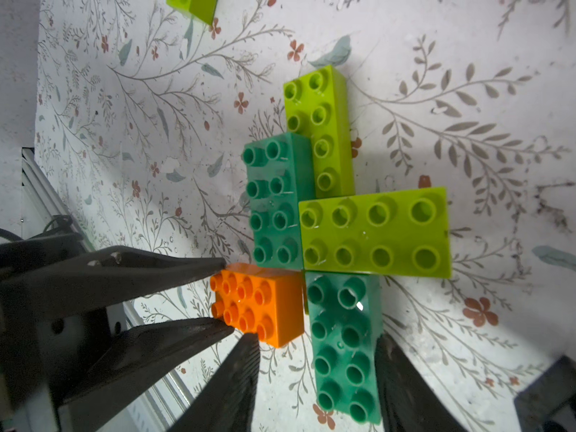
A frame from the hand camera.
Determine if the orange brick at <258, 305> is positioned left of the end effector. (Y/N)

Y

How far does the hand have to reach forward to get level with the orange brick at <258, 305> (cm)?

Close to 2.9 cm.

